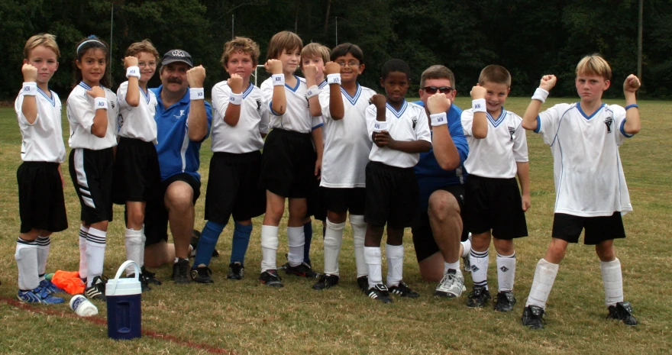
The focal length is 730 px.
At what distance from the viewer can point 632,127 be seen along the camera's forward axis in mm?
4680

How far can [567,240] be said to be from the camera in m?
4.77

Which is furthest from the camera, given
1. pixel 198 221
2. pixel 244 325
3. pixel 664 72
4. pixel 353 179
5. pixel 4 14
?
pixel 664 72

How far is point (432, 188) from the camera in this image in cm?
582

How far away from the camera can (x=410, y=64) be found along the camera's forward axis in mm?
54031

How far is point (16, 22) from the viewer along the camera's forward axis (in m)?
38.2

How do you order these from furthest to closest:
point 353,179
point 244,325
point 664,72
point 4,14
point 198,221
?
point 664,72 → point 4,14 → point 198,221 → point 353,179 → point 244,325

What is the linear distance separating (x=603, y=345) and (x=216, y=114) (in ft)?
11.3

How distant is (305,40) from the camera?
5228 cm

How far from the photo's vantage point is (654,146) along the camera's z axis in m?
18.7

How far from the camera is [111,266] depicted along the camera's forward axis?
6238 millimetres

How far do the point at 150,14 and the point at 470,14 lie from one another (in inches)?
1039

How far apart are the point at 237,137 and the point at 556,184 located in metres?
2.48

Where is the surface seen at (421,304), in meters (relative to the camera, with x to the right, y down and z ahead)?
(0.62, 0.91, 5.19)

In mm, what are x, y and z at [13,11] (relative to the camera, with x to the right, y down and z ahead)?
(-17020, -8782, 38250)

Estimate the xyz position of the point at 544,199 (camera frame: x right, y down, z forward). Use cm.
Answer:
(302, 32, 1049)

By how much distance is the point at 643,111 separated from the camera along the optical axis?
2956 cm

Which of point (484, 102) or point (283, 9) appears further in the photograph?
point (283, 9)

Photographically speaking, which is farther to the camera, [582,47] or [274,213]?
[582,47]

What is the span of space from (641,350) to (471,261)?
56.3 inches

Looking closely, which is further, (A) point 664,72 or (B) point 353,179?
(A) point 664,72

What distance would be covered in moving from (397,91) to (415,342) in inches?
77.4

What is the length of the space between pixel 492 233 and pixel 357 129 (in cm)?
128
